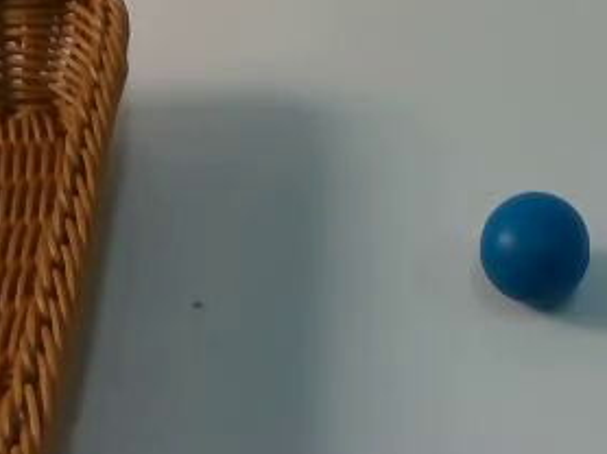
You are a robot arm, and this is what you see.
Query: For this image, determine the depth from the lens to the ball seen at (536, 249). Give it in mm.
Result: around 492 mm
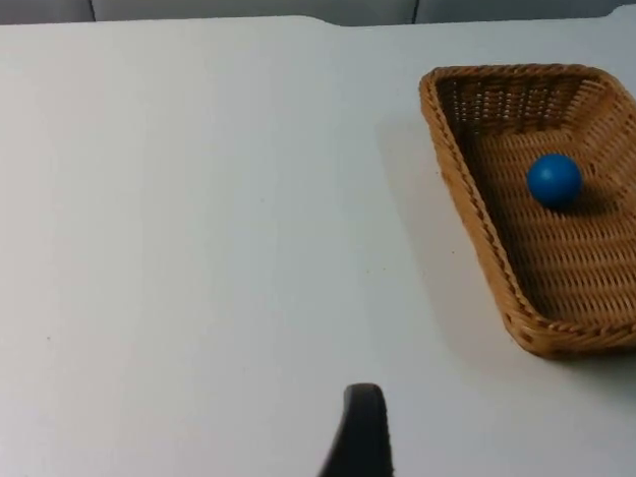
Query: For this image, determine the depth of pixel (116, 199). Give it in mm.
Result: around 536 mm
